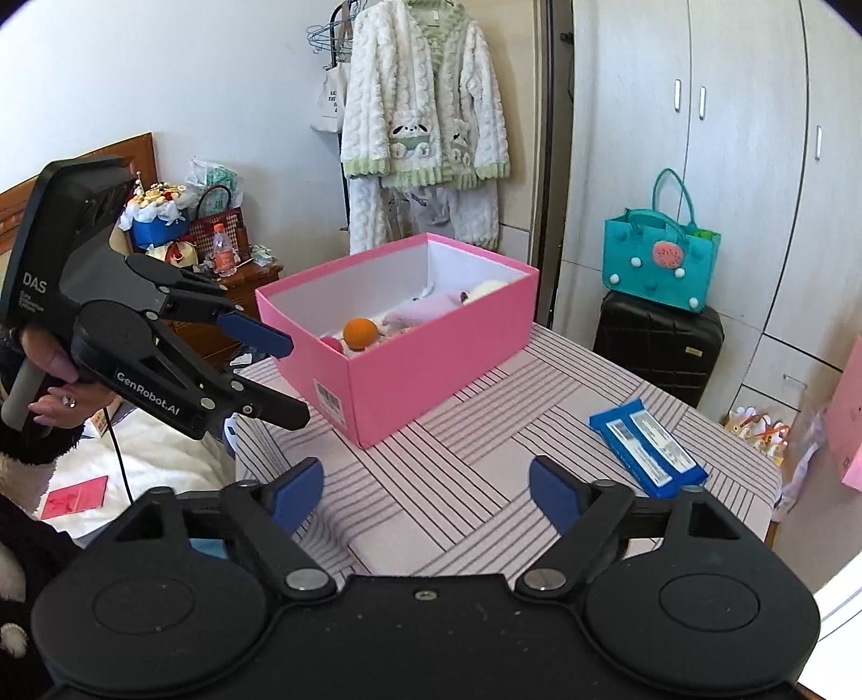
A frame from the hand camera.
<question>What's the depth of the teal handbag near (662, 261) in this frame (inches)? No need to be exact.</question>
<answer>Somewhere near 33 inches.</answer>
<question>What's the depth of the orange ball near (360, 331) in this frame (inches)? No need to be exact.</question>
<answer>Somewhere near 20 inches.</answer>
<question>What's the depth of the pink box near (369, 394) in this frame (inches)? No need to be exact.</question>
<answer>Somewhere near 14 inches.</answer>
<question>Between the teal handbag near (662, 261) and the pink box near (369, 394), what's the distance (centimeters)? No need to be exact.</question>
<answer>Estimated: 85 centimeters.</answer>
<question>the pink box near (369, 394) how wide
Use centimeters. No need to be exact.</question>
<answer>Around 32 centimeters across.</answer>
